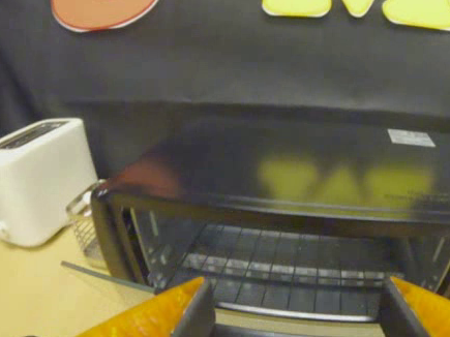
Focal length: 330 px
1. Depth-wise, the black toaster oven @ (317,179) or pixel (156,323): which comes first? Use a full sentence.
Of the black toaster oven @ (317,179) and pixel (156,323), nearest the camera position is pixel (156,323).
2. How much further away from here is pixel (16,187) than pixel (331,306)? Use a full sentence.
The front-to-back separation from pixel (331,306) back to pixel (16,187) is 11.0 cm.
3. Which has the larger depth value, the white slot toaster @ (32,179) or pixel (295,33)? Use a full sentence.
Comparing pixel (295,33) and the white slot toaster @ (32,179), the more distant object is pixel (295,33).
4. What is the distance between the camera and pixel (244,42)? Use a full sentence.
Pixel (244,42) has a depth from the camera of 52.7 cm.
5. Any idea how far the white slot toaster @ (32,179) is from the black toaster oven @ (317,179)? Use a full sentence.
Between the white slot toaster @ (32,179) and the black toaster oven @ (317,179), the distance is 40.3 cm.
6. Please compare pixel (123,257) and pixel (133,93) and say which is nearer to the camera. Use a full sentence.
From the camera's viewpoint, the closer of pixel (123,257) and pixel (133,93) is pixel (123,257).
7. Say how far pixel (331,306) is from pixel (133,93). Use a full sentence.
Between pixel (331,306) and pixel (133,93), the distance is 51.4 cm.
